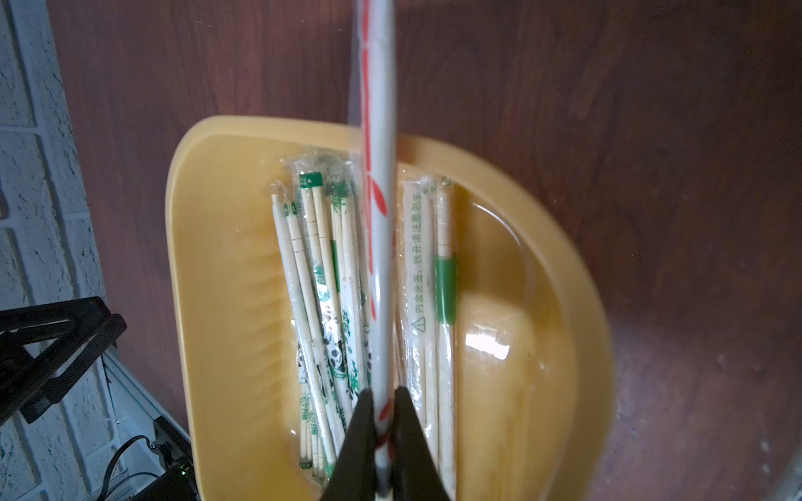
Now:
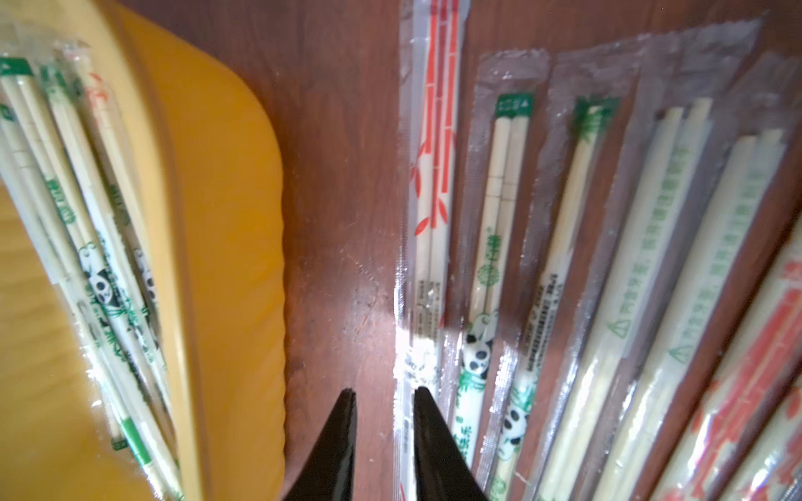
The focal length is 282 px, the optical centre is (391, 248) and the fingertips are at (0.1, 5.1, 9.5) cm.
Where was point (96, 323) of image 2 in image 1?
[327, 383]
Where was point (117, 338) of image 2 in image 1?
[337, 397]
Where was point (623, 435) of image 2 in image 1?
out of view
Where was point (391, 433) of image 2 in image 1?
out of view
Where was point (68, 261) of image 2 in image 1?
[314, 329]
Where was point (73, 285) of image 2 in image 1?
[316, 349]
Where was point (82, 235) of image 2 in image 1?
[330, 312]
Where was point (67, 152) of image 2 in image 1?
[332, 246]
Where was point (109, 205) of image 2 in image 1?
[357, 294]
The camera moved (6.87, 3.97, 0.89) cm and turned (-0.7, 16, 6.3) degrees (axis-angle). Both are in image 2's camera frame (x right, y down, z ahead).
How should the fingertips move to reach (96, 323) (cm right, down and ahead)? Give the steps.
Match in image 1: (327, 383)
Lens distortion: small
With the camera's turn undone = (327, 383) rotated by (0.7, -16, -6.3) degrees = (254, 404)
Parallax in x = 254 - 96 = 158 px
Pixels from centre = 254 - 391 = -137 px
Depth = (focal length · move right - pixels from centre · move ahead) / parallax = (282 · 6.87 - (-137) · 0.89) / 158 = (1937.34 - (-121.93)) / 158 = 2059.27 / 158 = 13.0 cm
Right of the camera ≈ -13.7 cm
Down from the camera ≈ 3.3 cm
Offset = (right, down, depth) - fingertips = (-13.7, 3.3, 13.0) - (0.1, 5.1, 9.5) = (-13.8, -1.8, 3.5) cm
If I closed now, would that point be between the fingertips? no
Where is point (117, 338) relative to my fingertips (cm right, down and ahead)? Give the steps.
Match in image 1: (337, 397)
Lens distortion: small
With the camera's turn undone = (337, 397) rotated by (0.7, -16, -6.3) degrees = (268, 416)
Parallax in x = 268 - 117 = 151 px
Pixels from centre = 268 - 391 = -123 px
Depth = (focal length · move right - pixels from centre · move ahead) / parallax = (282 · 6.87 - (-123) · 0.89) / 151 = (1937.34 - (-109.47)) / 151 = 2046.81 / 151 = 13.6 cm
Right of the camera ≈ -13.3 cm
Down from the camera ≈ 4.1 cm
Offset = (right, down, depth) - fingertips = (-13.3, 4.1, 13.6) - (0.1, 5.1, 9.5) = (-13.4, -1.0, 4.1) cm
If I closed now, would that point be between the fingertips? no
